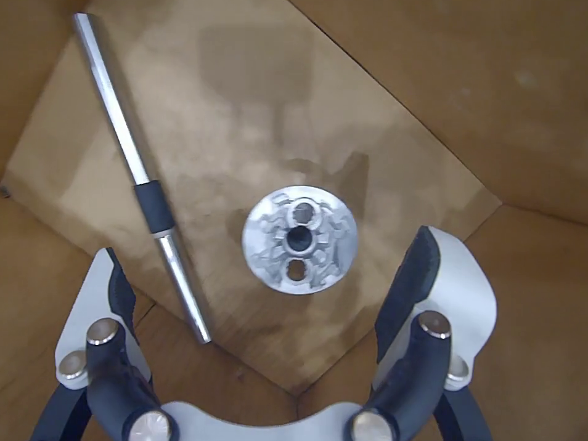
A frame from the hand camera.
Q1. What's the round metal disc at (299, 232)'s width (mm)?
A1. about 62 mm

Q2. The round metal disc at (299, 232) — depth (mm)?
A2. about 161 mm

